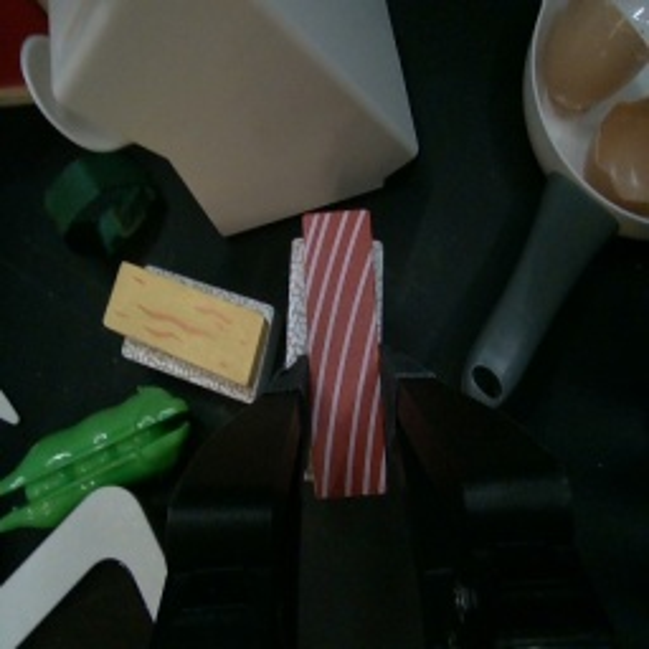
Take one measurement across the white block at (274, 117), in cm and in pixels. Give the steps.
Physical size ~ 14.2 cm
Opposite edges: (49, 117), (411, 117)
Size in the image = 411 - 49 = 362 px
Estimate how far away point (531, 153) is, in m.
0.200
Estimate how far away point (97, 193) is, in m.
0.203
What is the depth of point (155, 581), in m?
0.168
